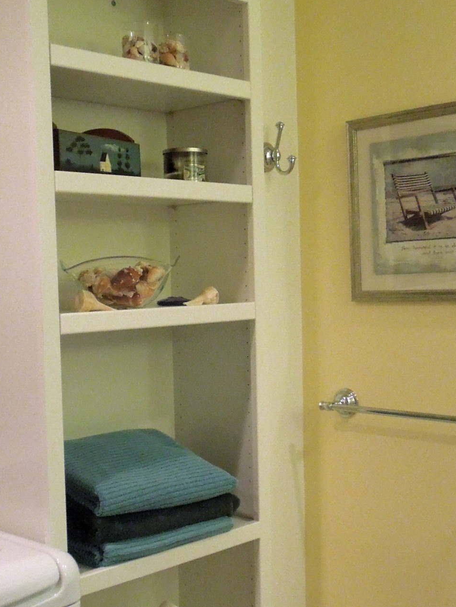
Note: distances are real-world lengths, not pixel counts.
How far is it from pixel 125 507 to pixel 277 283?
2.47 feet

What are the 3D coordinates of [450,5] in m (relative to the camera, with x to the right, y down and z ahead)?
(0.48, -0.64, 1.96)

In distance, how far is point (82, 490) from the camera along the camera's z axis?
1.69m

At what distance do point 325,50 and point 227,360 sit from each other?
0.80 meters

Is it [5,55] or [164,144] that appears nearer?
[5,55]

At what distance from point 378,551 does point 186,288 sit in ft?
2.54

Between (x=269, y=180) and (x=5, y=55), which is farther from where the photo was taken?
(x=269, y=180)

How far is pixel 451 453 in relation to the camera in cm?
198

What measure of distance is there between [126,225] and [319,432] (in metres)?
0.70

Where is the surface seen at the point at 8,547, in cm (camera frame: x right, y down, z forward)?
(-37, 41, 149)

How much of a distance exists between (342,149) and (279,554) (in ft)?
3.27

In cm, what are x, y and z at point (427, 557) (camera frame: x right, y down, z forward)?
(45, 58, 202)

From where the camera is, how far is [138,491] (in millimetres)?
1694

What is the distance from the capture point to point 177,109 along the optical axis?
6.89 feet

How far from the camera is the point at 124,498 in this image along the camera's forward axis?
1.67 meters

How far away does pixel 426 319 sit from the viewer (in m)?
2.01

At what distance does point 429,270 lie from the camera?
1993 millimetres

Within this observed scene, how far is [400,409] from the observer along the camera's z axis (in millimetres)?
2069

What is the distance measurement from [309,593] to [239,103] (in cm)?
122

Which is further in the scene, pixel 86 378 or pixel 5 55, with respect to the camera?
pixel 86 378

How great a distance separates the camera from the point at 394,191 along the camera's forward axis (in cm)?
205
